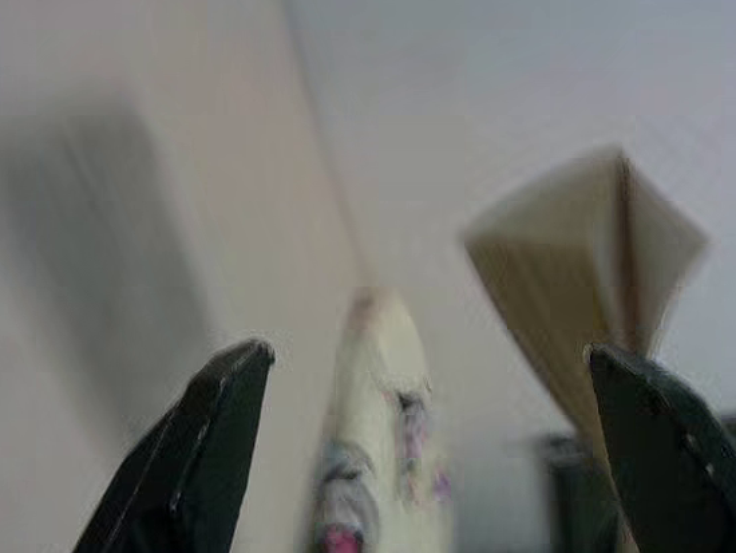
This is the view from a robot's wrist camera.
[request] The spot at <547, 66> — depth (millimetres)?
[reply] 852 millimetres.
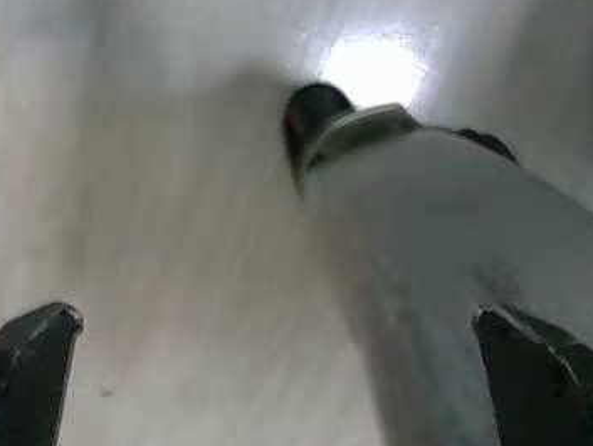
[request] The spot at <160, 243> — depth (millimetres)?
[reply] 625 millimetres.
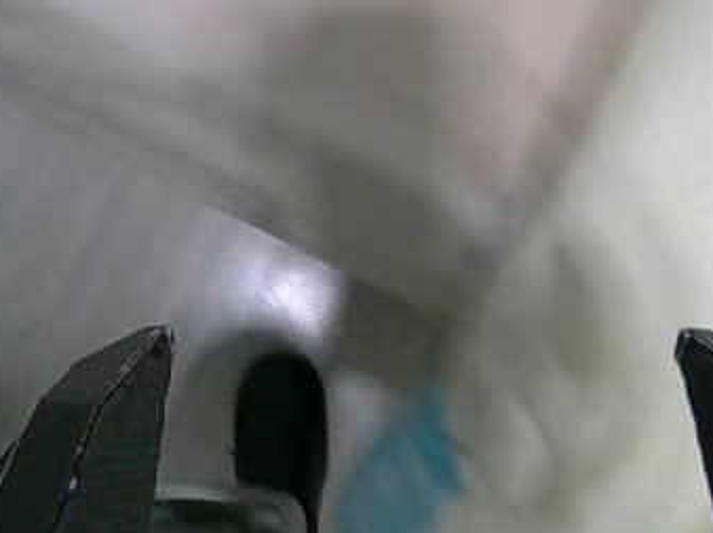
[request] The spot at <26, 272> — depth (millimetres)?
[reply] 651 millimetres.
